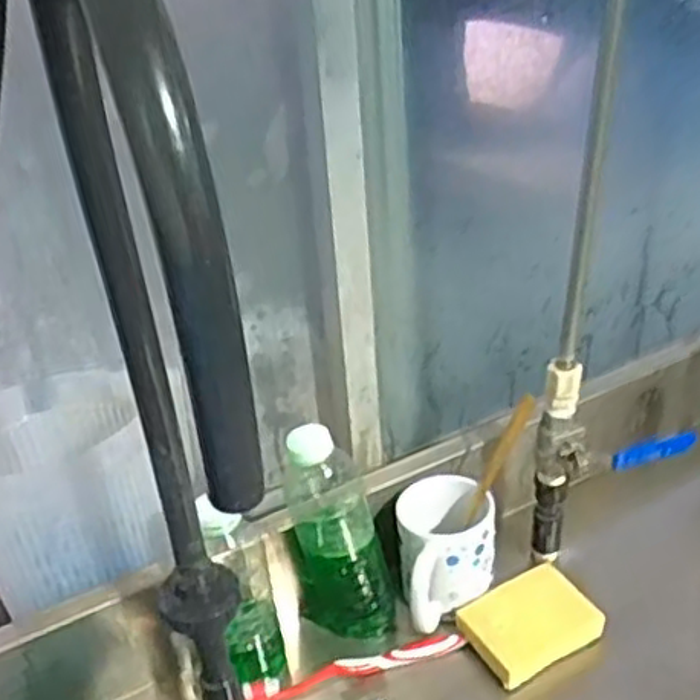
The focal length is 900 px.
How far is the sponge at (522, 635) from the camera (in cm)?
73.9
